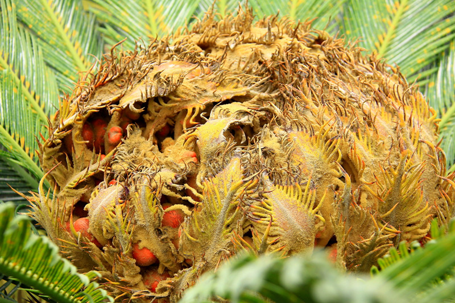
Query: The surface at column 53, row 221 is how far from the camera?
(A) 598mm
(B) 906mm
Result: A
Query: camera to the red seed at column 99, row 133 distance pls
(A) 650mm
(B) 1268mm
Result: A
Query: I'm checking: the surface at column 414, row 158 further than 300mm from the camera?
(A) No
(B) Yes
Result: B
Query: How far does the surface at column 235, row 88 lie from the point of view of this shot?
(A) 650mm
(B) 353mm
Result: A
Query: Where along the depth axis is the surface at column 358, row 231, counting from the camera?
(A) 575mm
(B) 281mm
Result: A
Query: Any idea how far the surface at column 53, row 221 is from the red seed at column 99, row 133?
(A) 102mm
(B) 61mm
Result: A
Query: What distance separates the surface at column 414, row 158 from the surface at column 358, row 231?
(A) 191mm
(B) 399mm
(C) 92mm
Result: C
